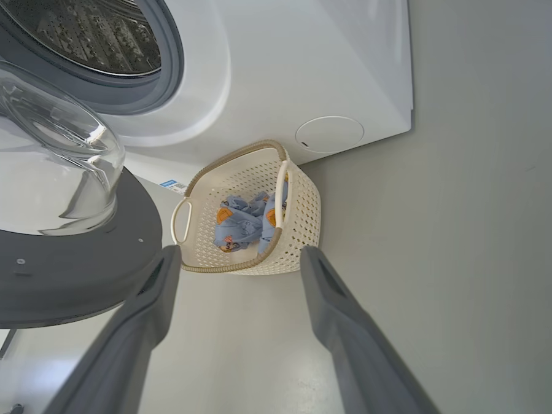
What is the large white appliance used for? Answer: It is a front-loading laundry machine, normally used for doing laundry.
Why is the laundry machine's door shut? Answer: It isn't; the door is open.
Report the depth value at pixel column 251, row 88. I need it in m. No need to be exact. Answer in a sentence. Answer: The camera is separated from pixel column 251, row 88 by 0.40 m.
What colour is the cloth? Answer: The cloth is mostly blue, with some orange patches.
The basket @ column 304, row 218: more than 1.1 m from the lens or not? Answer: no
